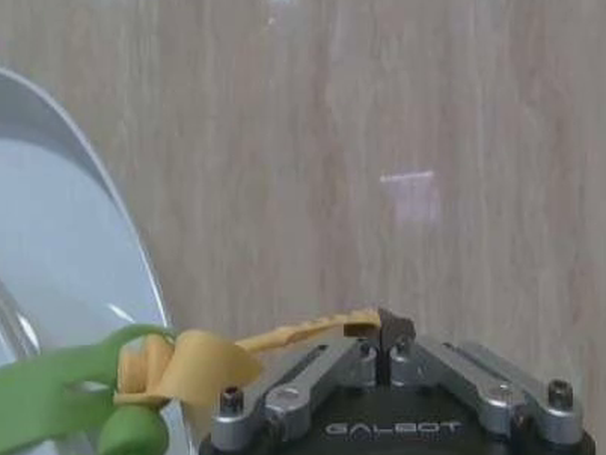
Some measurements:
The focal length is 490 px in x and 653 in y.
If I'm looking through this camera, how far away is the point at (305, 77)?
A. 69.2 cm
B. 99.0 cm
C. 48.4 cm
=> C
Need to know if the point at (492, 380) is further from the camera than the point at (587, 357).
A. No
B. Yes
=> A
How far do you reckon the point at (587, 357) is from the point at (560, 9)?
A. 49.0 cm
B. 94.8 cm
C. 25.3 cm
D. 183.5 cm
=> C
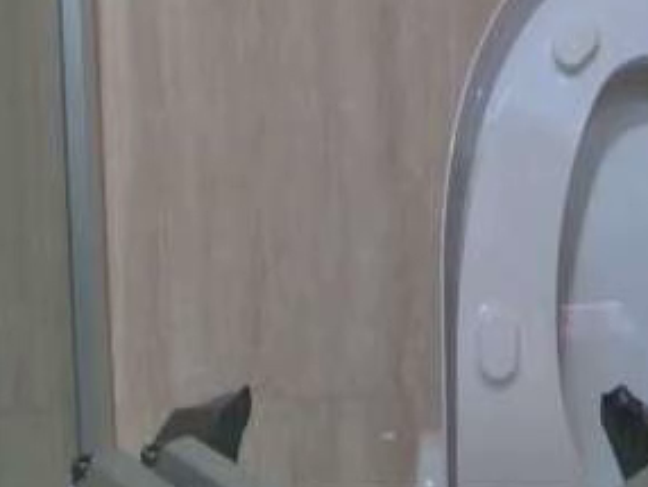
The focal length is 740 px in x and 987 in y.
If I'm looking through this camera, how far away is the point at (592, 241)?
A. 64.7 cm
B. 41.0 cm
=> A
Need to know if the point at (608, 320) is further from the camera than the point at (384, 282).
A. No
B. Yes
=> A
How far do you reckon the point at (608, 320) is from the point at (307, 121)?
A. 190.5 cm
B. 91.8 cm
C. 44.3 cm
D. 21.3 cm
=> C
